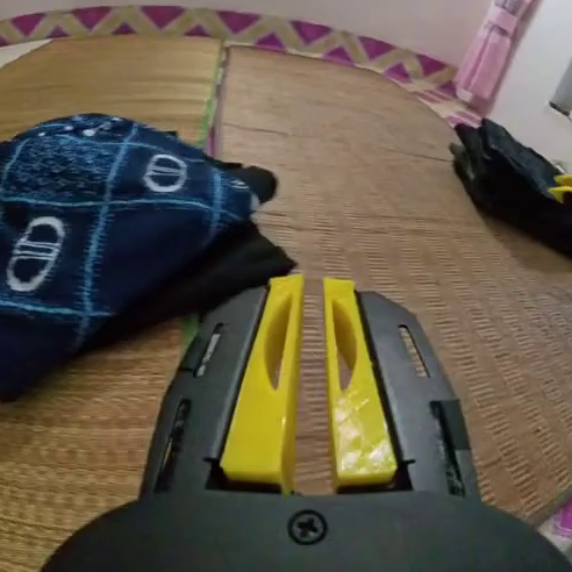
please estimate depth for point column 290, row 21
Report lengths in cm. Just the number.
Answer:
141.5
Is it the case that point column 27, row 330 is closer to the camera than point column 488, row 0? Write 1 for yes and 0 for no.
Answer:
1
Estimate depth: point column 317, row 447. Report lengths in cm. Just the number.
Answer:
25.9
